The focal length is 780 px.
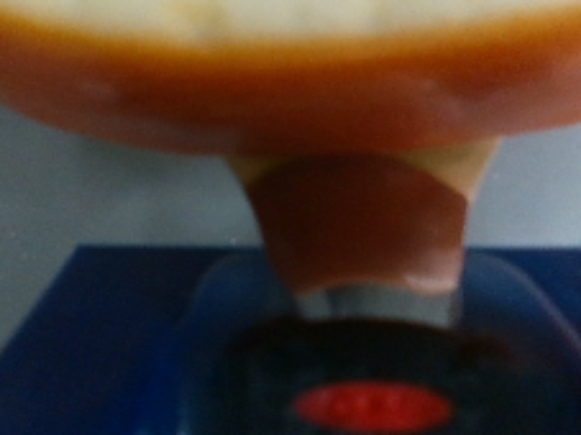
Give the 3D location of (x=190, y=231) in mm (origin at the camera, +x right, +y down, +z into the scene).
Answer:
(-12, 2, 97)

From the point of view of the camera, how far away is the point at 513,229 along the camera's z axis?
10.0 cm

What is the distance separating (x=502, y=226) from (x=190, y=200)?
40mm

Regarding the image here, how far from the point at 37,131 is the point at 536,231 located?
6.4 centimetres

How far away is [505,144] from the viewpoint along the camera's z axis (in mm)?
101

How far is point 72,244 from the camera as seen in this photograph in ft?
0.317

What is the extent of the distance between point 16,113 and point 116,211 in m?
0.017

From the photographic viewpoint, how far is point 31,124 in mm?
97

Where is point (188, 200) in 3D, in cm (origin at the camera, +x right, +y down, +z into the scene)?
(-1.3, -0.2, 9.6)

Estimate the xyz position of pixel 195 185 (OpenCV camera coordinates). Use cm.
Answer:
(-1.2, -0.4, 9.7)

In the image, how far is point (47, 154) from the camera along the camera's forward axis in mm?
97

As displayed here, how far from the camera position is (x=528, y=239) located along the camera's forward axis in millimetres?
100

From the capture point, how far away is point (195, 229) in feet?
0.317

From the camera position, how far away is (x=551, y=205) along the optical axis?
101mm

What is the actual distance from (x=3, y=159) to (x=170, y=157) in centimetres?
2.1

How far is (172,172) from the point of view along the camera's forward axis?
3.80 inches

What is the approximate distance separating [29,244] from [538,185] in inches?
2.54
